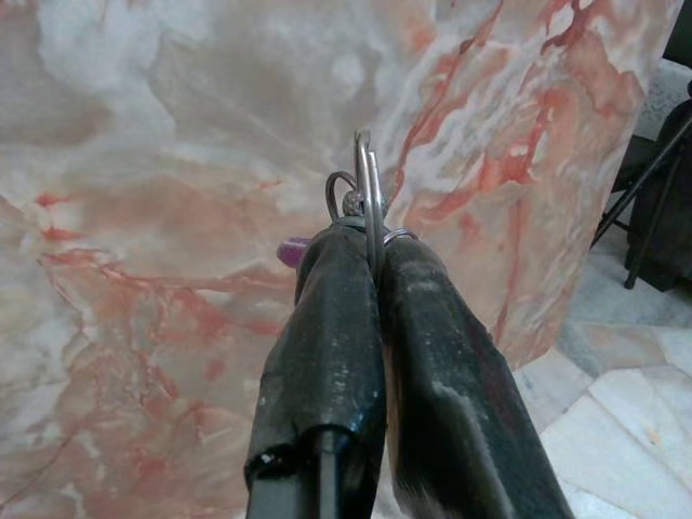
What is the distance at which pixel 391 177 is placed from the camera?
37.8 centimetres

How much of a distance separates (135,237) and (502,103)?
330 mm

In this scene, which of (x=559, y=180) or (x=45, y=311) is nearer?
(x=45, y=311)

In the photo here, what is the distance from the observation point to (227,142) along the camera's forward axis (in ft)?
0.955

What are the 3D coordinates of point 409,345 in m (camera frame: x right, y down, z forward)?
(0.009, 0.012, 0.061)

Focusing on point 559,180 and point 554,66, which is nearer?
point 554,66

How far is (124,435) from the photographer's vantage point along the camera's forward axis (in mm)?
384

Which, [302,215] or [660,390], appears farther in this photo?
[660,390]

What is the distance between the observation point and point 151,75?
0.249m

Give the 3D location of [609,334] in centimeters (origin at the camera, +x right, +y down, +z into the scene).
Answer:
(67.2, 19.5, 108.2)

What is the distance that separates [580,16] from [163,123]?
37.6 cm

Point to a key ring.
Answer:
(369, 195)

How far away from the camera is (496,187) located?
1.494 feet

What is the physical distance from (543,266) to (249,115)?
46.9 cm

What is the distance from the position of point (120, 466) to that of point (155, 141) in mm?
311

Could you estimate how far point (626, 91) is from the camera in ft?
1.584

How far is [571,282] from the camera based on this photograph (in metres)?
0.669

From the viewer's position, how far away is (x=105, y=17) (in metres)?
0.226
